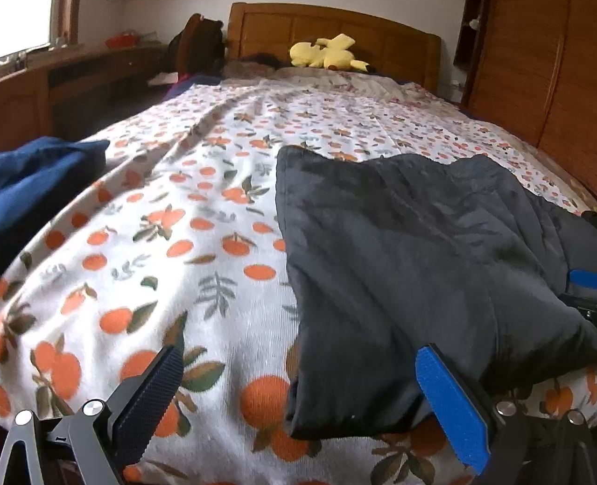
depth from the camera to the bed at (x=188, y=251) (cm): 19.3
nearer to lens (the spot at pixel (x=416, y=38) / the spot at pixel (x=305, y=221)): spot at pixel (x=305, y=221)
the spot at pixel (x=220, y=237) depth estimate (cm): 21.6
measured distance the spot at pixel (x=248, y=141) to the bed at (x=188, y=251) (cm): 30.7
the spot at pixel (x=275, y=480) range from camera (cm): 9.6
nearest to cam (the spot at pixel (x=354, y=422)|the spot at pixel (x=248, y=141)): spot at pixel (x=354, y=422)
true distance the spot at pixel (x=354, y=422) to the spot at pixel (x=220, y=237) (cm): 16.0
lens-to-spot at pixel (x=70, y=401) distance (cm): 9.4
